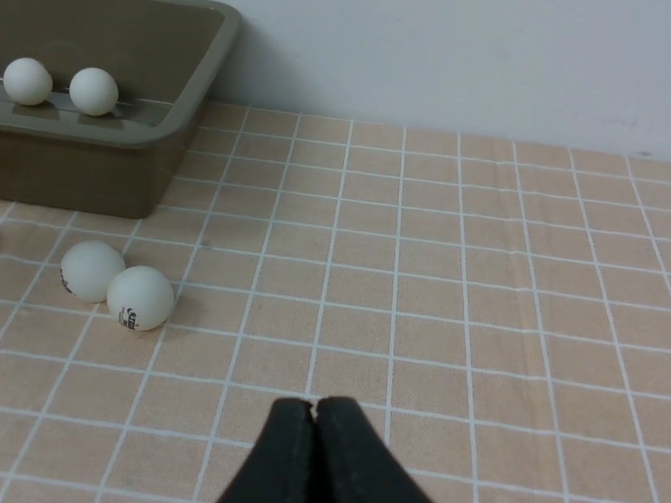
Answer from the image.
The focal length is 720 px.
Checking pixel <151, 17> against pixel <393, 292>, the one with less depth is pixel <393, 292>.
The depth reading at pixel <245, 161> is 60.1 cm.
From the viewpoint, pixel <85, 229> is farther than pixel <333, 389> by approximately 9.0 cm.
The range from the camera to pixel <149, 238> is 51.8 cm.
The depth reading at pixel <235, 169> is 58.9 cm.
